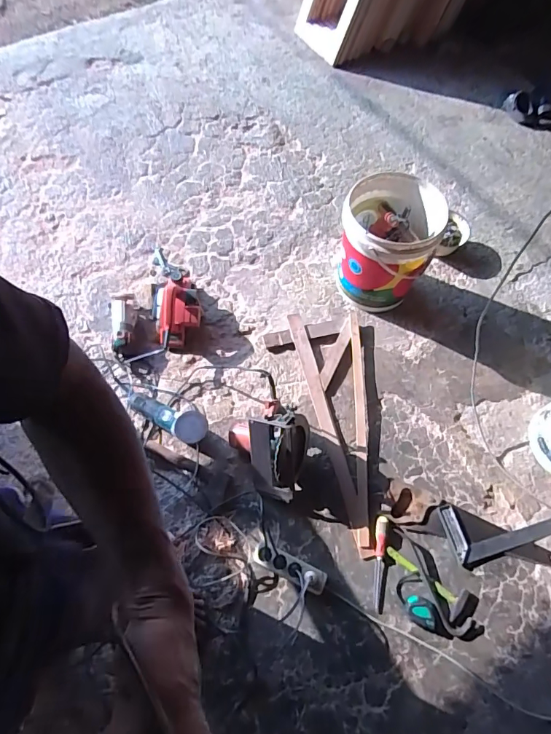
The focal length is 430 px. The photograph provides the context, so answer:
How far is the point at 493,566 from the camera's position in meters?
1.204

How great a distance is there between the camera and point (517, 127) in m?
2.041

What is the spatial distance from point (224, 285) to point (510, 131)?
156.8cm

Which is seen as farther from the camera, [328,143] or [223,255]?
[328,143]

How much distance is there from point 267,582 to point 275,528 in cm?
14.0

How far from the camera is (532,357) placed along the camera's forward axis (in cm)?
152.9

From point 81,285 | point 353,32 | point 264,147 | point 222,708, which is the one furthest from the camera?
point 353,32

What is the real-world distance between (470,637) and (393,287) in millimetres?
1034

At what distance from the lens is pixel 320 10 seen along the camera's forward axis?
227.3 centimetres

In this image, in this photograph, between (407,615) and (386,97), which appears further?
(386,97)

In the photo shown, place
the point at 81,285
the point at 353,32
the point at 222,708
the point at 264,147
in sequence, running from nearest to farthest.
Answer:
1. the point at 222,708
2. the point at 81,285
3. the point at 264,147
4. the point at 353,32

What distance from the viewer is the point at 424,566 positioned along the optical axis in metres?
1.197

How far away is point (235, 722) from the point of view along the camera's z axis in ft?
3.400

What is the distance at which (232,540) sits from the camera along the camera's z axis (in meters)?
1.191

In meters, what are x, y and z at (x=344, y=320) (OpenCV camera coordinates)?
(0.241, -0.165, 1.523)

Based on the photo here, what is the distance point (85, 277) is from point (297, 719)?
1.504m

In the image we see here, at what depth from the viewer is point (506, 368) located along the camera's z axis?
4.900ft

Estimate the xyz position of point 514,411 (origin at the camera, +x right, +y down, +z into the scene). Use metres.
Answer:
(0.785, 0.147, 1.426)

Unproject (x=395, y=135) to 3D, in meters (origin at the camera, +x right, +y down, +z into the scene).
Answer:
(0.554, -1.072, 2.007)

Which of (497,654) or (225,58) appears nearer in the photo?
(497,654)

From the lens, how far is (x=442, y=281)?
5.454ft

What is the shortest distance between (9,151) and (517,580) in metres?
2.395

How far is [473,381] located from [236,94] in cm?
165.9
